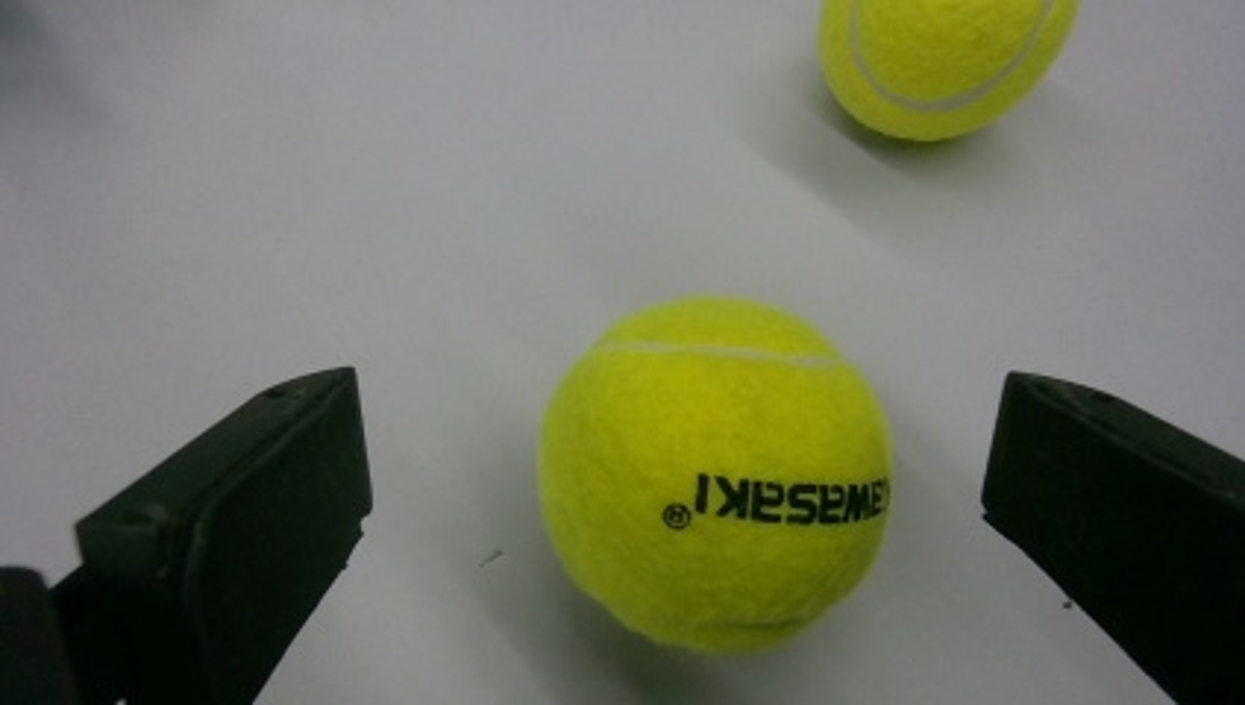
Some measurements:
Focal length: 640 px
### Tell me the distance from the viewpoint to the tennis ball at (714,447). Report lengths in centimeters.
I'd estimate 9.7 cm.

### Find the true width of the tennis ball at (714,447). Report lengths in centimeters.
Roughly 5.8 cm.

